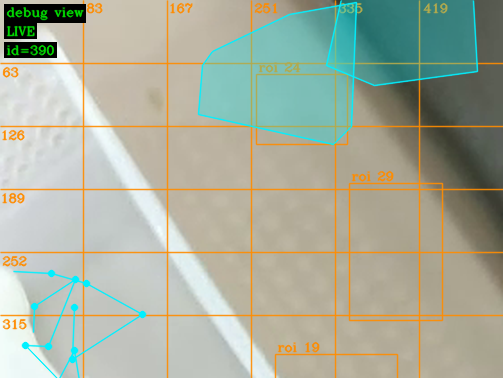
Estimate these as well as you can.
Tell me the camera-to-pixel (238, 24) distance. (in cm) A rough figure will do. 33 centimeters
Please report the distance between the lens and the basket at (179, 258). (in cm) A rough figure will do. 22 centimeters
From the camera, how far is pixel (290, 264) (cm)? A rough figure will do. 29 centimeters
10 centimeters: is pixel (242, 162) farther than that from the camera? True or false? True
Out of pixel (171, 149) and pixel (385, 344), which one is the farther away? Pixel (171, 149)
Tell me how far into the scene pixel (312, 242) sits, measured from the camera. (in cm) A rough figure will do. 29 centimeters
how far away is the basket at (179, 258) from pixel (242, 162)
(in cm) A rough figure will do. 9 centimeters
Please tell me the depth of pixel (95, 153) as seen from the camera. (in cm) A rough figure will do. 32 centimeters
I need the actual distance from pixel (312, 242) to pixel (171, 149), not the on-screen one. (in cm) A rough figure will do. 8 centimeters
